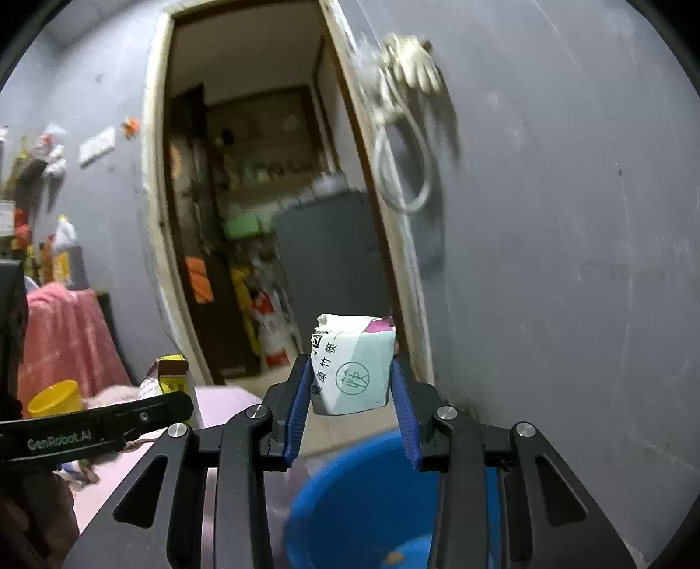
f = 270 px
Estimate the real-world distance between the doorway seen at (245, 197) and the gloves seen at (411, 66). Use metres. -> 1.684 metres
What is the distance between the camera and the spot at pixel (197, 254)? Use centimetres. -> 140.2 centimetres
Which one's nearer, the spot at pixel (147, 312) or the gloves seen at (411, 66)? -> The gloves seen at (411, 66)
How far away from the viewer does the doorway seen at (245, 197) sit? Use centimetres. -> 185.8 centimetres
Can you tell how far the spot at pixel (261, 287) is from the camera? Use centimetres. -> 168.2 centimetres
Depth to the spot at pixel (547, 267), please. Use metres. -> 0.418 metres
